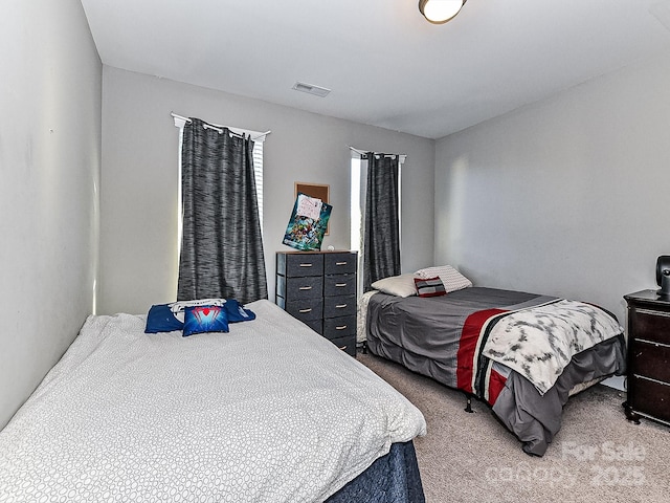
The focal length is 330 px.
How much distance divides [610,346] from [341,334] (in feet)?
7.26

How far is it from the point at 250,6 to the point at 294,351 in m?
2.02

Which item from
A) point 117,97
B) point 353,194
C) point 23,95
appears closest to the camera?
point 23,95

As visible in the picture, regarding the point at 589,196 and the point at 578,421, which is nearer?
the point at 578,421

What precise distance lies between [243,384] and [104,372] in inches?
24.6

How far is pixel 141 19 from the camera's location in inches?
83.5

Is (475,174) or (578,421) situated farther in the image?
(475,174)

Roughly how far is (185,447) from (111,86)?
9.57ft

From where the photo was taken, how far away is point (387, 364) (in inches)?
133

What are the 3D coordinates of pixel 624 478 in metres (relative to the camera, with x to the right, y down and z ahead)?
(1.52, 1.19, 1.74)

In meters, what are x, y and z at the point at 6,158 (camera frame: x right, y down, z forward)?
(-1.01, -0.28, 1.01)

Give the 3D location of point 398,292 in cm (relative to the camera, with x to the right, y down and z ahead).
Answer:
(67, 43, 347)

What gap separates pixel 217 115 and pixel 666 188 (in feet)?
12.3

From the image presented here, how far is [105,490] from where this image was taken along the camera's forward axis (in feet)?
2.66

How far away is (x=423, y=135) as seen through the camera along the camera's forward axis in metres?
4.39

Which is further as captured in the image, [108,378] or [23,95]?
[108,378]

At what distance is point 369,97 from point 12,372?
3.18 m

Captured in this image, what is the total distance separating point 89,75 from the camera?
218 centimetres

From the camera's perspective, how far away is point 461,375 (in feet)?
8.09

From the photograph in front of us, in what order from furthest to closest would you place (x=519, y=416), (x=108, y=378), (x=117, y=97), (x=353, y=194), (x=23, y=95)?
(x=353, y=194), (x=117, y=97), (x=519, y=416), (x=108, y=378), (x=23, y=95)

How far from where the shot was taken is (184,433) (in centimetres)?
100

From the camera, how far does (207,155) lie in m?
2.97

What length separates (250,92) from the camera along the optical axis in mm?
3139
